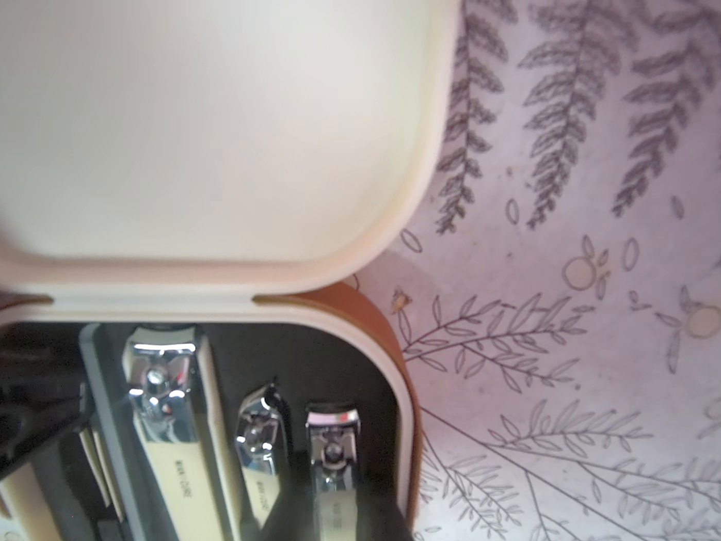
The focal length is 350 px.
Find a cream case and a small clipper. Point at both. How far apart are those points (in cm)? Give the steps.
Cream case: pixel (140, 160), depth ≈ 6.3 cm
Small clipper: pixel (333, 420), depth ≈ 8.9 cm
Gap in the image plane ≈ 6.2 cm
Depth gap = 8.9 − 6.3 = 2.6 cm
Distance = √(gap in the image plane² + depth gap²) = √(6.2² + 2.6²) = 6.7 cm
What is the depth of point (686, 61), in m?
0.067
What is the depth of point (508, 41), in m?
0.067
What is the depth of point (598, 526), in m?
0.111
